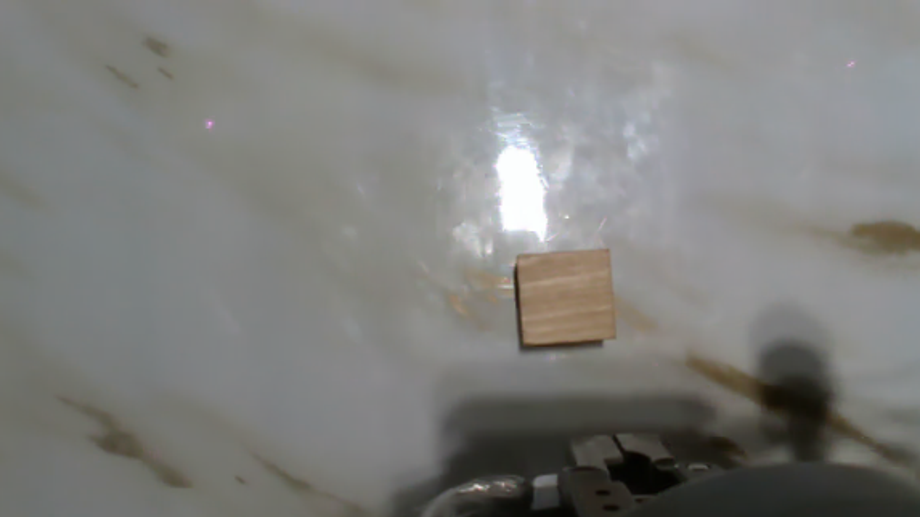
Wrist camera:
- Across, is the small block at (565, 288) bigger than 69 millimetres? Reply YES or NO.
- NO
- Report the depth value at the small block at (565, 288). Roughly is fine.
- approximately 233 millimetres
